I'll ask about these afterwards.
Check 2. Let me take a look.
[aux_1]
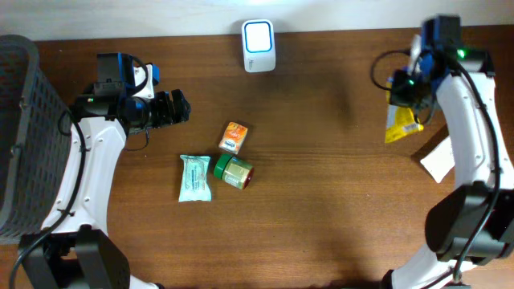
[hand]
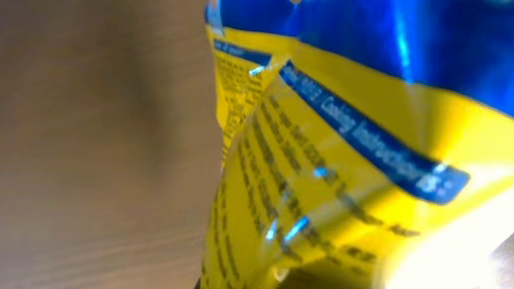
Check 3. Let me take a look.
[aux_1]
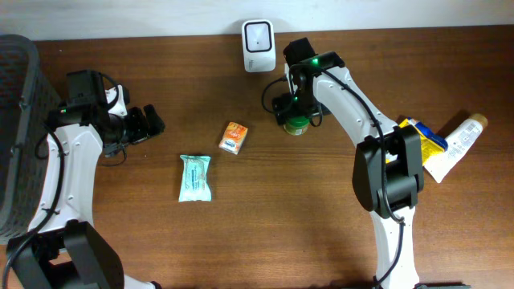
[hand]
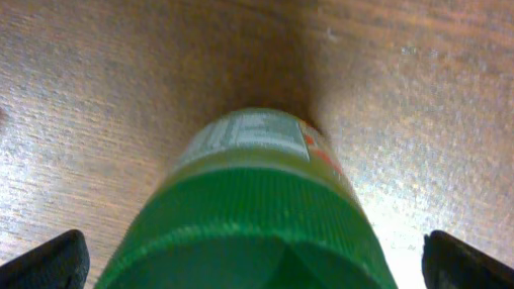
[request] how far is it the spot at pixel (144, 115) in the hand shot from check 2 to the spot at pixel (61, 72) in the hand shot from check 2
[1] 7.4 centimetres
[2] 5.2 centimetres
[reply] [1] 7.4 centimetres
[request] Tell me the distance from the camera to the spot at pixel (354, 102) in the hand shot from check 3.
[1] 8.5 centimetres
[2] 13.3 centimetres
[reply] [2] 13.3 centimetres
